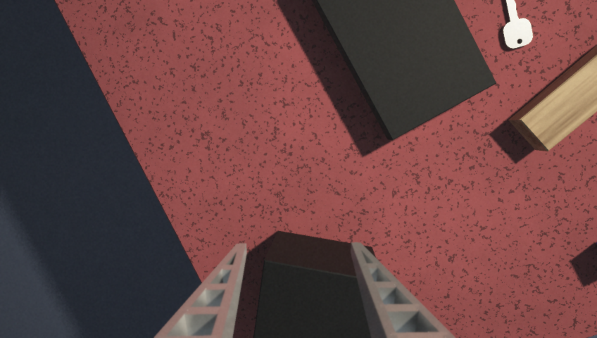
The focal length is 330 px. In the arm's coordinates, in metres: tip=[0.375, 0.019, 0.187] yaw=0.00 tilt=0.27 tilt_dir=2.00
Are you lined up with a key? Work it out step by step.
Key: at (515, 28)
Where the gripper would land: (311, 192)
Error right in the picture: about 0.156 m
Error up in the picture: about 0.131 m
Picture right, in the arm's axes = (cos(yaw), sin(yaw)) = (cos(0.00), sin(0.00)) = (1.000, 0.000)
Picture up, in the arm's axes = (-sin(yaw), cos(yaw)) = (0.000, 1.000)
Move = error right * picture right + error up * picture up = 0.156 * (1.000, 0.000) + 0.131 * (0.000, 1.000) = (0.156, 0.131) m
New position = tip + move = (0.375, 0.019) + (0.156, 0.131) = (0.531, 0.150) m
Length of the move = sqrt(0.156^2 + 0.131^2) = 0.204 m
Lined up (within 0.02 m)? 0.204 >= 0.02, so no
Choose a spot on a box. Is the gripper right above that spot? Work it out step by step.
Box: at (310, 290)
Where the gripper would land: (311, 192)
Error right in the picture: about 0.002 m
Error up in the picture: about -0.055 m
Picture right, in the arm's axes = (cos(yaw), sin(yaw)) = (cos(0.00), sin(0.00)) = (1.000, 0.000)
Picture up, in the arm's axes = (-sin(yaw), cos(yaw)) = (0.000, 1.000)
Move = error right * picture right + error up * picture up = 0.002 * (1.000, 0.000) + (-0.055) * (0.000, 1.000) = (0.002, -0.055) m
New position = tip + move = (0.375, 0.019) + (0.002, -0.055) = (0.377, -0.036) m
Length of the move = sqrt(0.002^2 + (-0.055)^2) = 0.055 m
Lined up (within 0.02 m)? 0.055 >= 0.02, so no
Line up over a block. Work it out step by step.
Block: at (560, 105)
Where the gripper would land: (311, 192)
Error right in the picture: about 0.185 m
Error up in the picture: about 0.072 m
Picture right, in the arm's axes = (cos(yaw), sin(yaw)) = (cos(0.00), sin(0.00)) = (1.000, 0.000)
Picture up, in the arm's axes = (-sin(yaw), cos(yaw)) = (0.000, 1.000)
Move = error right * picture right + error up * picture up = 0.185 * (1.000, 0.000) + 0.072 * (0.000, 1.000) = (0.185, 0.072) m
New position = tip + move = (0.375, 0.019) + (0.185, 0.072) = (0.560, 0.091) m
Length of the move = sqrt(0.185^2 + 0.072^2) = 0.199 m
Lined up already (within 0.02 m)? 0.199 >= 0.02, so no
